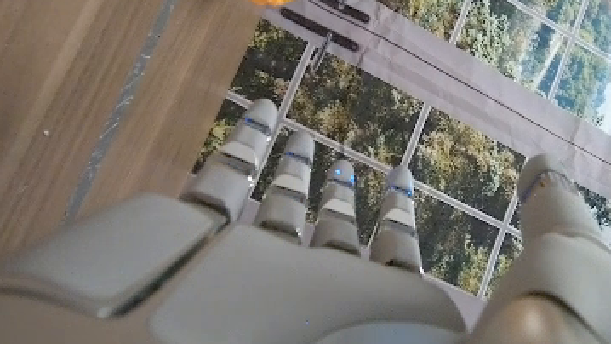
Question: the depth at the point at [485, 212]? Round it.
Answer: about 57 cm

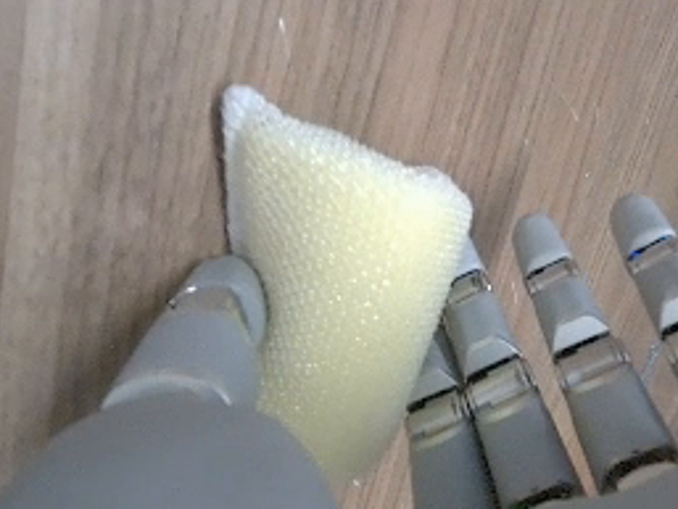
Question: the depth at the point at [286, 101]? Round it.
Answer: about 16 cm

